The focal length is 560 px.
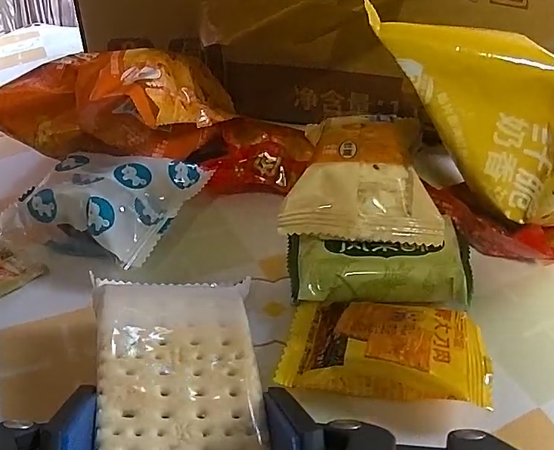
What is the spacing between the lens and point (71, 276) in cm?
22.9

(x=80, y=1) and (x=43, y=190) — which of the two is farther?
(x=80, y=1)

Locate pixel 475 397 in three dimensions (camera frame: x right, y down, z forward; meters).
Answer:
(0.063, 0.051, 0.161)

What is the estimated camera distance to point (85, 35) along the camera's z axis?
34.8 cm

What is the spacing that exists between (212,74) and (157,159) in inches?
3.42

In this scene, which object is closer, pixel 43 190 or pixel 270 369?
pixel 270 369

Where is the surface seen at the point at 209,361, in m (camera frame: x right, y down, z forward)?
(-0.017, 0.036, 0.145)

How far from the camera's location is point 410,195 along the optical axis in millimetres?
193

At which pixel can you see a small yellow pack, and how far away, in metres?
[388, 353], 0.170 metres

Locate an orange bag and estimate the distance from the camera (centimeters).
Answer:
[124, 103], 23.1 centimeters

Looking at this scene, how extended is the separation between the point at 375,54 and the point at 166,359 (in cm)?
21.9

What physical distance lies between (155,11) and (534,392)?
285 millimetres

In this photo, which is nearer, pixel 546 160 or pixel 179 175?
pixel 546 160

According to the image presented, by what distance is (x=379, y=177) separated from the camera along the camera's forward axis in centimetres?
19.7

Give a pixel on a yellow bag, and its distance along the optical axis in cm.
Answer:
(524, 134), 19.9 cm

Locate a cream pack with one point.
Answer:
(366, 179)

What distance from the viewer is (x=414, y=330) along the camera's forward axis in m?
0.180

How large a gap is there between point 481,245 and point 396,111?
114mm

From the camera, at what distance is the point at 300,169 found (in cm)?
28.4

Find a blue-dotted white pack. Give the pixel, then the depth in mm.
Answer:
(109, 209), 223 mm

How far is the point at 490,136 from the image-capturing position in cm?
20.4

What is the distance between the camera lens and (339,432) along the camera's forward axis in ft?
0.321

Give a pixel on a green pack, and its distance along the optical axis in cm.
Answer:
[381,270], 19.7 cm
